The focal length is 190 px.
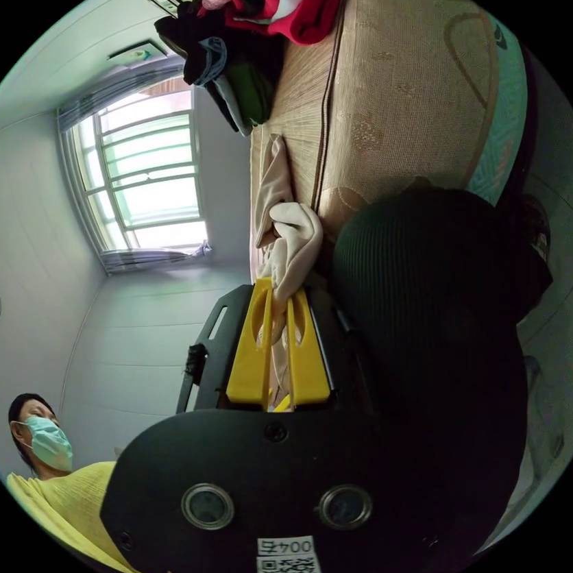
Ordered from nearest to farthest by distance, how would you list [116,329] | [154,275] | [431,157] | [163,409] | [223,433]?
[223,433]
[431,157]
[163,409]
[116,329]
[154,275]

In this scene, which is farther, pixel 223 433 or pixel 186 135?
pixel 186 135

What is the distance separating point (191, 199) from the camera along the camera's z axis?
6.591 feet

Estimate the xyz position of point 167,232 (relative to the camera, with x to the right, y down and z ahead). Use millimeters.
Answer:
(-1617, -748, 2244)

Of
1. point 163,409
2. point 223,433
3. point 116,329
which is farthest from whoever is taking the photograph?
point 116,329

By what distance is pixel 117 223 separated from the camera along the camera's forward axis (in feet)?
6.33

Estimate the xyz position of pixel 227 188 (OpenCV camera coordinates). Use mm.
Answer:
(-638, -1070, 1859)

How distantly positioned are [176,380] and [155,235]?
1942 millimetres

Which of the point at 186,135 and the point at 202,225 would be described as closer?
the point at 186,135

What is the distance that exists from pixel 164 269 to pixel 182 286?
55.2 centimetres

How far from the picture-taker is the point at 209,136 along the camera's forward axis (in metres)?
1.41

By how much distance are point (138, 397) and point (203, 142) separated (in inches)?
100.71

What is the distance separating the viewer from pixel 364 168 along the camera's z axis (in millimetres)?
183

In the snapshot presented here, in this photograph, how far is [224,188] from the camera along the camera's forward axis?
6.108 ft

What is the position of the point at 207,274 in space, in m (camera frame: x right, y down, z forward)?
(-1.116, -0.172, 2.552)

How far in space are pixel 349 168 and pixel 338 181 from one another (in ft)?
0.08

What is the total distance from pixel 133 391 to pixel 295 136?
226.6cm

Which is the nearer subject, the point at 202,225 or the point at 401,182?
the point at 401,182

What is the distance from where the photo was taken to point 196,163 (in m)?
1.61

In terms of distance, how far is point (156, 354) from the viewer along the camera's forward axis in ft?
5.47

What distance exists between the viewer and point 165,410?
4.266ft

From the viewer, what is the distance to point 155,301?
6.966 ft

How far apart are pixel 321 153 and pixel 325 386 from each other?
10.61 inches
